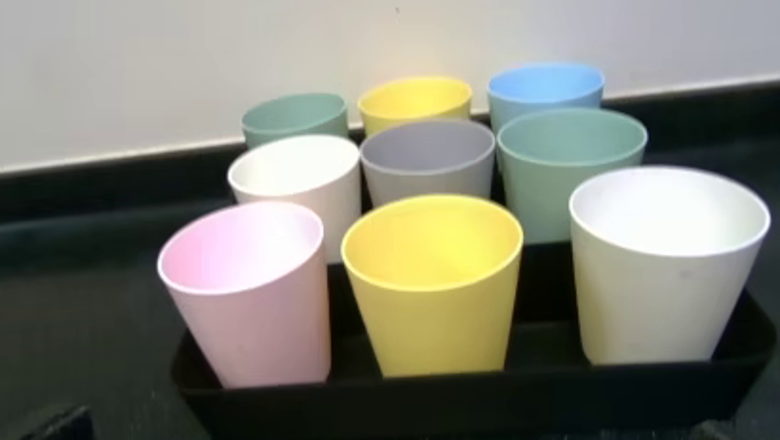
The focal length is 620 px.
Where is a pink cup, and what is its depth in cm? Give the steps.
Location: (240, 261)
Endpoints: (174, 300), (325, 289)
Size in the image = sqrt((325 - 174)**2 + (300 - 289)**2) = 151 px
Actual size ~ 6.6 cm
Depth = focal length * actual size / size in the image = 620 * 6.6 / 151 = 27.1 cm
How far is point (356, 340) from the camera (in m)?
0.34
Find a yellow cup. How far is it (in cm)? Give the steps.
Location: (434, 242)
Endpoints: (429, 195), (440, 372)
Size in the image = sqrt((440 - 429)**2 + (372 - 195)**2) = 177 px
Actual size ~ 8.0 cm
Depth = focal length * actual size / size in the image = 620 * 8.0 / 177 = 28.0 cm
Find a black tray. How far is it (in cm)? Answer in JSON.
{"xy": [552, 393], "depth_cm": 26.2}
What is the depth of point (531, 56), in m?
0.45
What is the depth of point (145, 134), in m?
0.49
